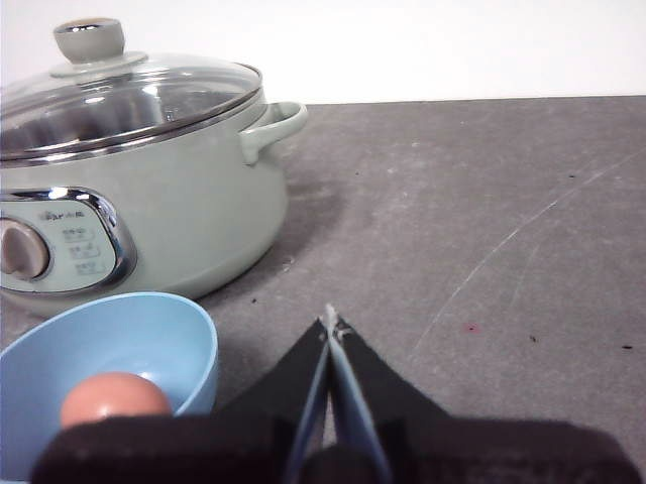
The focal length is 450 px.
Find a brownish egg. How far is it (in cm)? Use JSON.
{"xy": [114, 398], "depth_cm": 23.2}
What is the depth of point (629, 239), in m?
0.369
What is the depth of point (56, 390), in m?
0.258
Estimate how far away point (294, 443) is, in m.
0.074
